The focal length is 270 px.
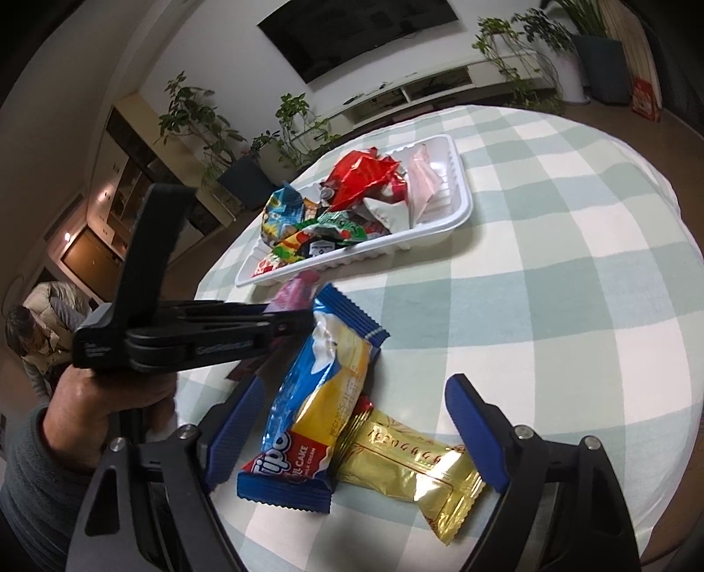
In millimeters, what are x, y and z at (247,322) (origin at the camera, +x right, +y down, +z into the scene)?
(-63, 11, 154)

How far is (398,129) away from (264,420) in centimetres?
52.9

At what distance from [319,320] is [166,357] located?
0.088m

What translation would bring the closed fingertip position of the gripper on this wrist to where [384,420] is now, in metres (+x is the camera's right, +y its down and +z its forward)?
(0.017, 0.029, 0.012)

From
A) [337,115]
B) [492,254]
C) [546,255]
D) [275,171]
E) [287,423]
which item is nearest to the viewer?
[287,423]

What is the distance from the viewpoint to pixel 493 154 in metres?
0.250

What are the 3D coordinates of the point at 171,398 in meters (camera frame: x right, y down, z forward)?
(-0.127, 0.066, 0.150)

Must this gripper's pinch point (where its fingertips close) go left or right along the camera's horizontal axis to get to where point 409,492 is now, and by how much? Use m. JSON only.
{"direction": "right", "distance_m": 0.024}

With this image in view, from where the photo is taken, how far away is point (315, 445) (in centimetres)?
12.0

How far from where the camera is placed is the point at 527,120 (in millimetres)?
259

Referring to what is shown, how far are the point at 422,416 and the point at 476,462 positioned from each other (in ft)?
0.208

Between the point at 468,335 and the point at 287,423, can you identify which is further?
the point at 468,335

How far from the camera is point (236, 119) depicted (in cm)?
193.0

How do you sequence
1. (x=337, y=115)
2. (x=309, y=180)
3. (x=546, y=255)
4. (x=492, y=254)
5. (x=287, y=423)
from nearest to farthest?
1. (x=287, y=423)
2. (x=546, y=255)
3. (x=492, y=254)
4. (x=309, y=180)
5. (x=337, y=115)

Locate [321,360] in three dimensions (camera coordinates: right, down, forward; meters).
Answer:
(-0.016, 0.030, 0.140)

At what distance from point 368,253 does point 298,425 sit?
15.9 centimetres

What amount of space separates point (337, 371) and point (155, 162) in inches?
131.41

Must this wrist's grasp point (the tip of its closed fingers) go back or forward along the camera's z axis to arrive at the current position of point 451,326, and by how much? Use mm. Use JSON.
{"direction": "forward", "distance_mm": 33}

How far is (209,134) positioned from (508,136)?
8.801ft

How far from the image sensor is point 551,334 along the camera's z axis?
0.121m

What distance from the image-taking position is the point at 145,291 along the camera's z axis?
0.115m

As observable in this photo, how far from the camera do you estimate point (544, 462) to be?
53 millimetres

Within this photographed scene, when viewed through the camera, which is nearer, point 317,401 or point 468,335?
point 317,401

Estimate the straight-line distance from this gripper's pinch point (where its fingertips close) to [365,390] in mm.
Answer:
45

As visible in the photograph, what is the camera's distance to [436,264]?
0.201 meters

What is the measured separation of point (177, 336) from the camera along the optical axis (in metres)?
0.115

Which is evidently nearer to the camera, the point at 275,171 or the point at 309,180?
the point at 309,180
